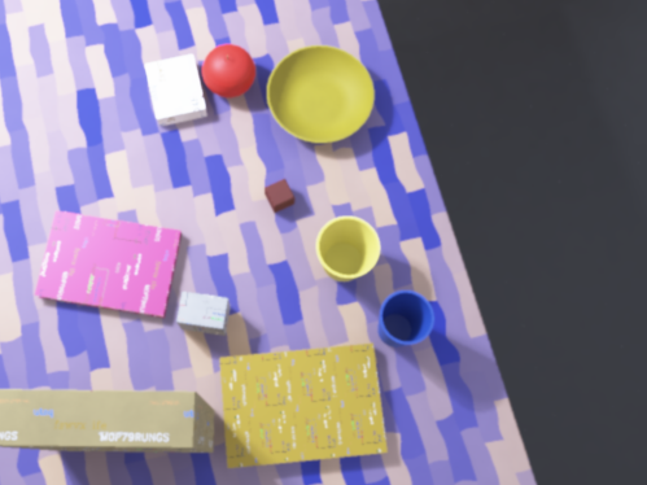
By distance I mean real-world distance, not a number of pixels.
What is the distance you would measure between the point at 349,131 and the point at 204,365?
0.385 metres

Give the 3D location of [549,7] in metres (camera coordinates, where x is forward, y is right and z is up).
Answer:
(2.144, 0.593, 0.621)

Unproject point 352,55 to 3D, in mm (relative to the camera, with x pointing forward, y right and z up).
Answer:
(1177, 41, 274)

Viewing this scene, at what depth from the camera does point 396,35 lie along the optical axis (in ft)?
6.870

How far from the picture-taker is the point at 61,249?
1.089 metres

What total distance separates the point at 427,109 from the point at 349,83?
2.907 ft

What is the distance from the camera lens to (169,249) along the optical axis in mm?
1099

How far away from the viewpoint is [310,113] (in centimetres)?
118.2

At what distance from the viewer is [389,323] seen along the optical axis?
110.7 cm

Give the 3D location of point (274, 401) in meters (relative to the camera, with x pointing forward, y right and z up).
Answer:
(1.053, -0.065, -0.206)

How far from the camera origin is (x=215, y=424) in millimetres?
1060

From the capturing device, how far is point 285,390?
105.7cm

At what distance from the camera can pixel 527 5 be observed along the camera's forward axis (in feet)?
7.023

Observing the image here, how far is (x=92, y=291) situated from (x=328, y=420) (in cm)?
35.9

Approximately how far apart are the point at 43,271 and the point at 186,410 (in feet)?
1.317

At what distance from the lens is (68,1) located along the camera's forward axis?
1.211 meters

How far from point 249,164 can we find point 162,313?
24.9cm
